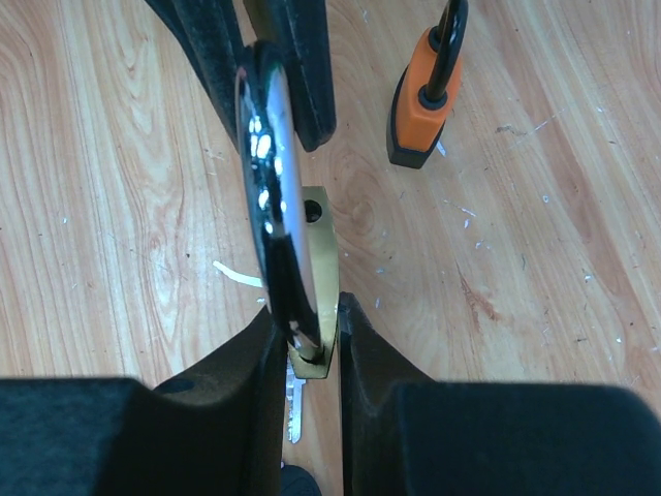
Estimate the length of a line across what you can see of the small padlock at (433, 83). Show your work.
True size ≈ 2.2 cm
Endpoints: (404, 72), (456, 92)
Size in pixels = √((456 - 404)² + (92 - 72)²) = 56 px
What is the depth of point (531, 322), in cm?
19.3
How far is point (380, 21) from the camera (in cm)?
22.3
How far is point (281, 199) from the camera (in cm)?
6.2
